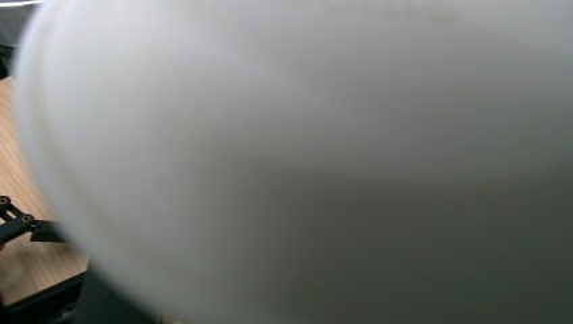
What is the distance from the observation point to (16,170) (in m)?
0.30
